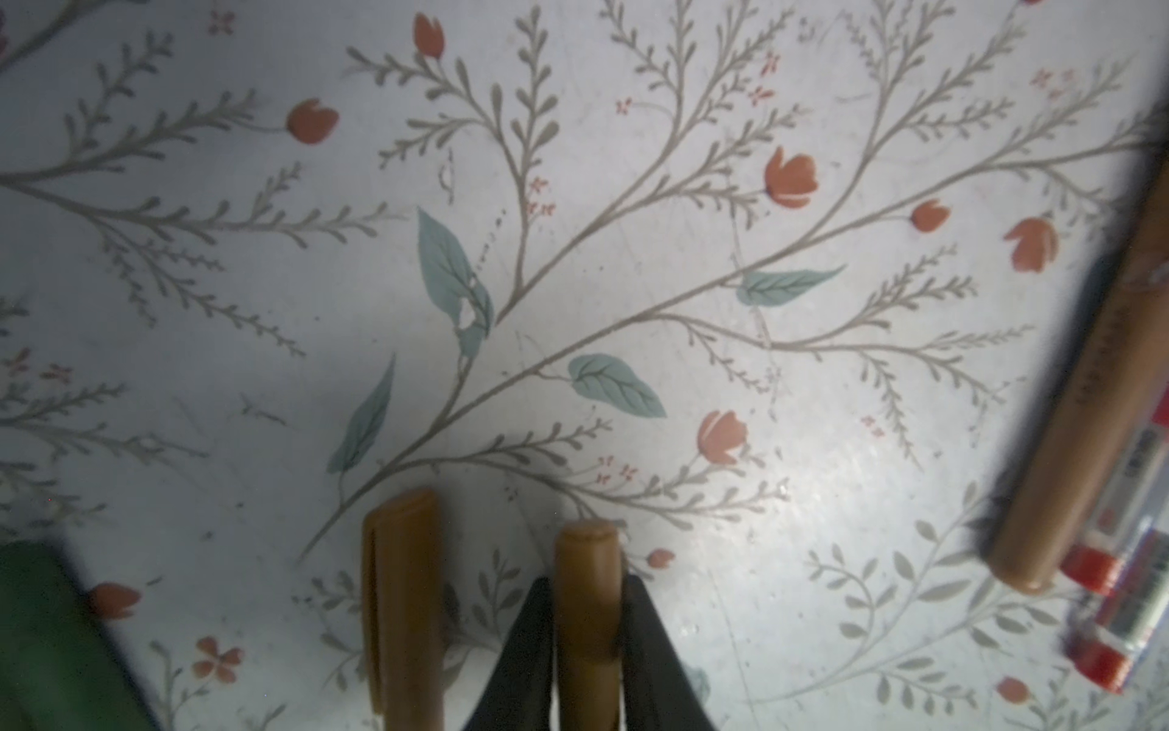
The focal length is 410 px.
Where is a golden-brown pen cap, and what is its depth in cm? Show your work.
Location: (586, 607)
Endpoints: (554, 624), (620, 626)
Apparent size = √((620 - 554)² + (626 - 624)²) = 66 px
Real size ≈ 1.3 cm
Depth = focal length · real size / apparent size = 410 · 1.3 / 66 = 8.1 cm
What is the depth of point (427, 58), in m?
0.079
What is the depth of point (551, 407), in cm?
9.0
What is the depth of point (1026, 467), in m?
0.095
